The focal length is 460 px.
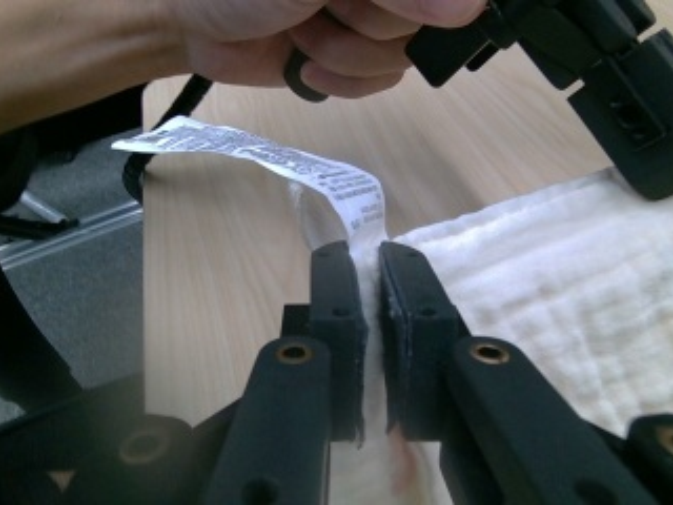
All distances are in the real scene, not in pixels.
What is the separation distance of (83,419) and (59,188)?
1280 millimetres

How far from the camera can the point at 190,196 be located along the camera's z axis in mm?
268

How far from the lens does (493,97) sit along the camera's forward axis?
27.6cm

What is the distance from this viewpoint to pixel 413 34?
157mm

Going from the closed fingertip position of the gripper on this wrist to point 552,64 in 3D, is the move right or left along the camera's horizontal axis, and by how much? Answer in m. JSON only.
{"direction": "right", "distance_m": 0.054}

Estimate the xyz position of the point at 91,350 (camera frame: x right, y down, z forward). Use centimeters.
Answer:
(-55.0, 22.0, 100.6)

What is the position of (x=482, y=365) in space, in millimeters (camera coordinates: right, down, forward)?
(21, 17, 68)

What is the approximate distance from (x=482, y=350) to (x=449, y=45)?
0.108m

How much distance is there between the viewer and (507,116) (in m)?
0.263

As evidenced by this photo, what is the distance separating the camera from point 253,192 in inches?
10.25

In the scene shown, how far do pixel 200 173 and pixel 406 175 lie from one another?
0.412 feet

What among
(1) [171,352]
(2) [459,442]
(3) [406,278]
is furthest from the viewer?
(1) [171,352]

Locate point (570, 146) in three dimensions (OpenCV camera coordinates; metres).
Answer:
(0.122, -0.055, 0.241)

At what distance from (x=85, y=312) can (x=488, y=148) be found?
1090 mm

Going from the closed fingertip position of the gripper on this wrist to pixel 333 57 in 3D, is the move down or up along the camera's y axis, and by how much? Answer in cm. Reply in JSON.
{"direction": "up", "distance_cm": 7.9}

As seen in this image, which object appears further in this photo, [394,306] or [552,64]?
[552,64]

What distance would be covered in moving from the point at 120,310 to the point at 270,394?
1128mm

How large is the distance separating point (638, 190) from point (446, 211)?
0.096 meters

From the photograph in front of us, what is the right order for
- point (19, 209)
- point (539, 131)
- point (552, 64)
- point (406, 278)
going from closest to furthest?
point (406, 278) < point (552, 64) < point (539, 131) < point (19, 209)

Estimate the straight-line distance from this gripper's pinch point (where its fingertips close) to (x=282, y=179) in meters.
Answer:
0.163

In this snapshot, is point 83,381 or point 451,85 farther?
point 83,381

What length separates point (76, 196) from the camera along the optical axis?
4.451 ft

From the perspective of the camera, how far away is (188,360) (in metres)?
0.199

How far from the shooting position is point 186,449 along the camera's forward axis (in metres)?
0.055

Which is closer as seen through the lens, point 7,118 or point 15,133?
point 7,118

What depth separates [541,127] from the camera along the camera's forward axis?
253 millimetres

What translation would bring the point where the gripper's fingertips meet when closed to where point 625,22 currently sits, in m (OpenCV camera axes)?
(0.067, -0.064, 0.003)
